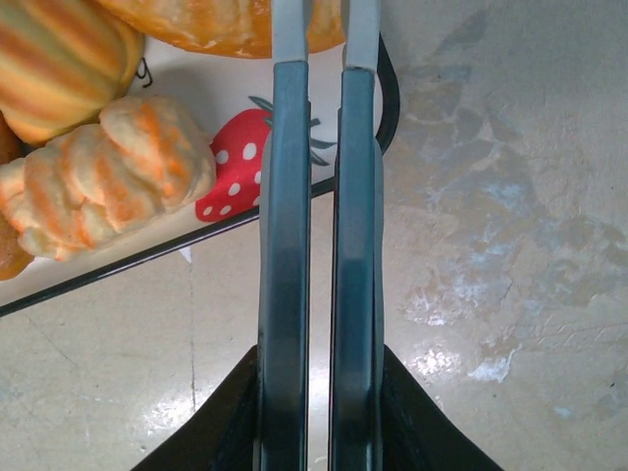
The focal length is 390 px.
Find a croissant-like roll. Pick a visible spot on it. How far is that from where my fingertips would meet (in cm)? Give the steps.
Where the fingertips would meet: at (320, 364), depth ≈ 9.6 cm
Croissant-like roll: at (108, 172), depth ≈ 18.0 cm
Ahead = object depth − fingertip depth = 18.0 − 9.6 = 8.4 cm
Right of the fingertips ≈ -9.8 cm
Down from the fingertips ≈ -6.1 cm
Total distance = √(ahead² + right² + down²) = √(8.4² + (-9.8)² + (-6.1)²) = 14.3 cm
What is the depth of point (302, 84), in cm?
8.4
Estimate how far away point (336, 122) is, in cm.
21.2
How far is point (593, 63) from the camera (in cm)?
20.0
